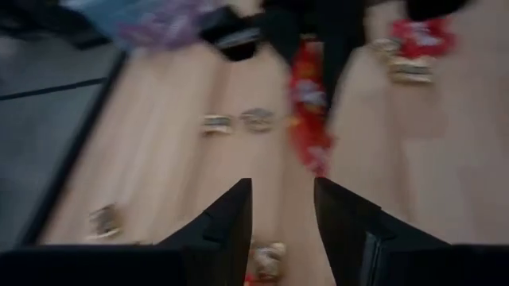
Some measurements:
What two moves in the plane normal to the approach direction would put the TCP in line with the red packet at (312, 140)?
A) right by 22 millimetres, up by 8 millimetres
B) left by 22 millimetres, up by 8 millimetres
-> A
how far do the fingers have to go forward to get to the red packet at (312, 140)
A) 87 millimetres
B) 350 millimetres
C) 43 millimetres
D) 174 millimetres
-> C
